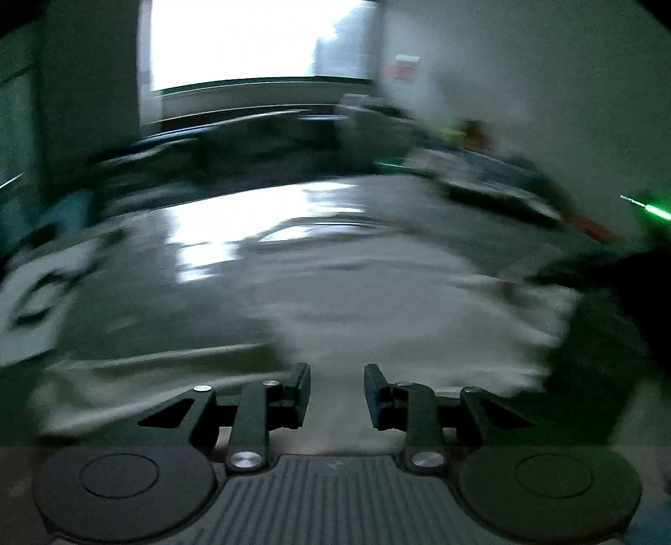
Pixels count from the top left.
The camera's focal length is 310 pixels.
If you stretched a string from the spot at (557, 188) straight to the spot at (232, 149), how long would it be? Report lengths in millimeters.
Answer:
1889mm
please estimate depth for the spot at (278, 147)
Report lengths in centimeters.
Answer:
165.0cm
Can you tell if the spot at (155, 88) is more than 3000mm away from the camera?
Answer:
Nope
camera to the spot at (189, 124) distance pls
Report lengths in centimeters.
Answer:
167.7cm
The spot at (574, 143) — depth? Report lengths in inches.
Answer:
47.0in
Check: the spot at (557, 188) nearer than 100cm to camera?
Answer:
Nope
